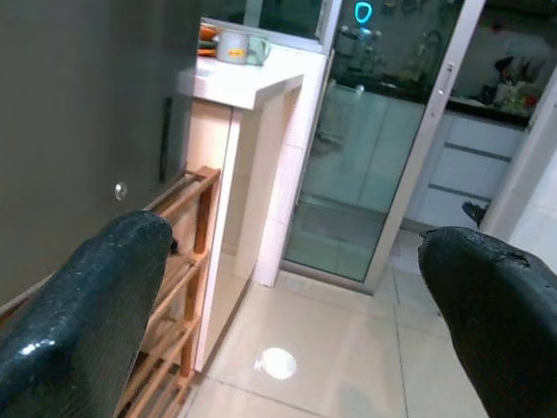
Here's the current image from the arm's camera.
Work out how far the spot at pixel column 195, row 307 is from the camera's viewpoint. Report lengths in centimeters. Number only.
87.5

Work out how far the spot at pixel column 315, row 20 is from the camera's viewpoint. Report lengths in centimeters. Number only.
113.9

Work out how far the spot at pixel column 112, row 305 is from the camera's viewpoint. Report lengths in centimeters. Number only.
6.7

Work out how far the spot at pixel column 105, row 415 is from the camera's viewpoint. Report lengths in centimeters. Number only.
7.0

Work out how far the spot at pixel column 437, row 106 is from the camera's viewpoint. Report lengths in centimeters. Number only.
120.7

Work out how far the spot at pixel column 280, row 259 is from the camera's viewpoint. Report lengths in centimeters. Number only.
140.0

